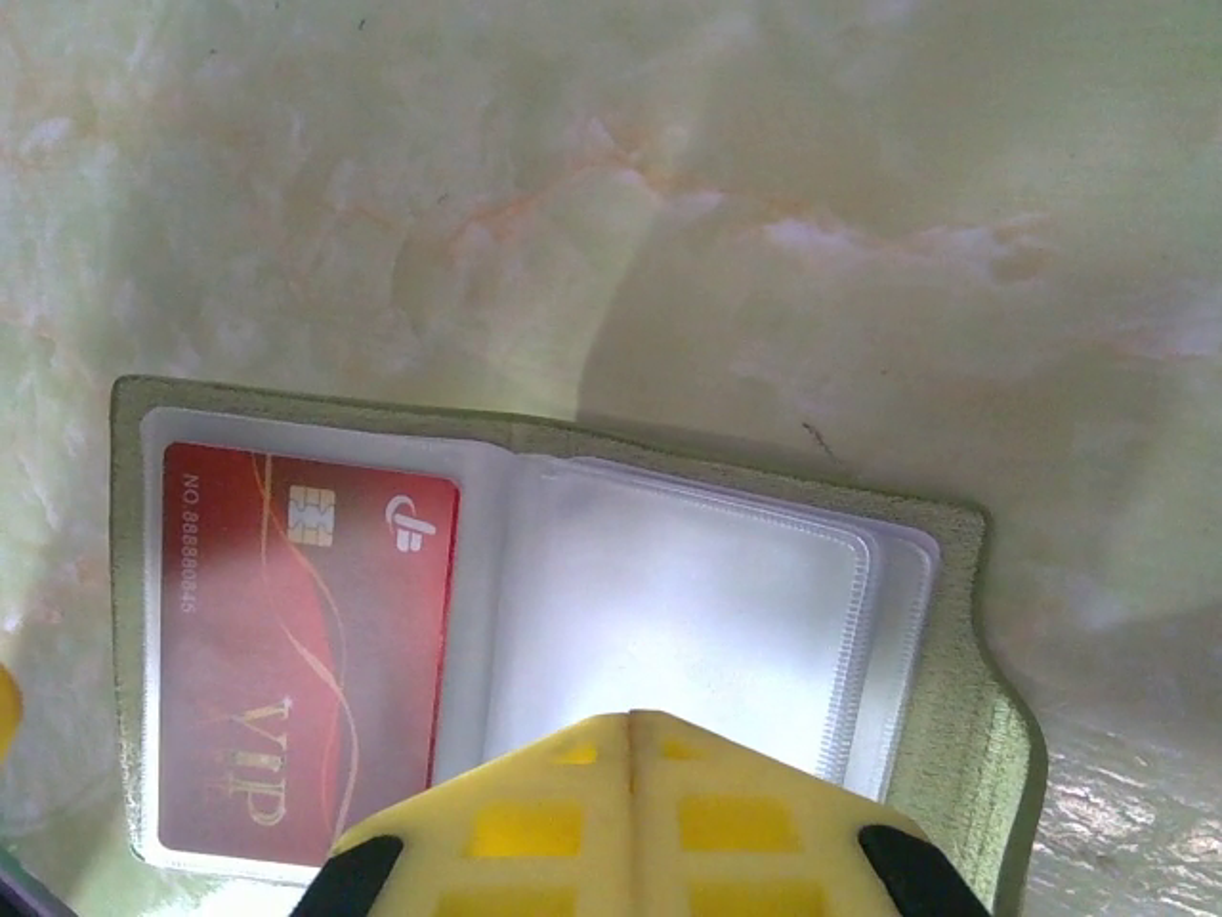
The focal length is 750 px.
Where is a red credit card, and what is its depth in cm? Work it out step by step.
Position in the image: (296, 631)
Edges: (161, 647), (441, 674)
Span in pixels = sqrt((441 - 161)^2 + (674 - 647)^2) = 281 px
True span ≈ 5.4 cm
Depth = focal length * true span / span in pixels = 750 * 5.4 / 281 = 14.4 cm
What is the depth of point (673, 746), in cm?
8.1
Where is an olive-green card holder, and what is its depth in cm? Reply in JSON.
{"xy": [997, 765], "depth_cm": 11.4}
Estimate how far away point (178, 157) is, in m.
0.193
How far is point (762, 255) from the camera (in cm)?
12.3
